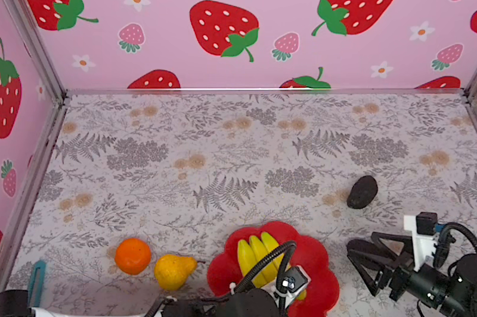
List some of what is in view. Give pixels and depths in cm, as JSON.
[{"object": "dark avocado", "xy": [363, 191], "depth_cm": 99.5}]
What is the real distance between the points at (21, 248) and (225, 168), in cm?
48.7
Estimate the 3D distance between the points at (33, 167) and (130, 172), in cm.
28.1
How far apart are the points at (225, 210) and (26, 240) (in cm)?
44.3
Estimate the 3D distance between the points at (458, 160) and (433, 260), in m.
0.470
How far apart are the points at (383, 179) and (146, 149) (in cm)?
59.6
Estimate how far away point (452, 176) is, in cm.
106.7
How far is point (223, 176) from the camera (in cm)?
106.5
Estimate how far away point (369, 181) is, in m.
1.007
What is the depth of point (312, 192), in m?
1.032
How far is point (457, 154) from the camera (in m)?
1.108
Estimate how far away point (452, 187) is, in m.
1.042
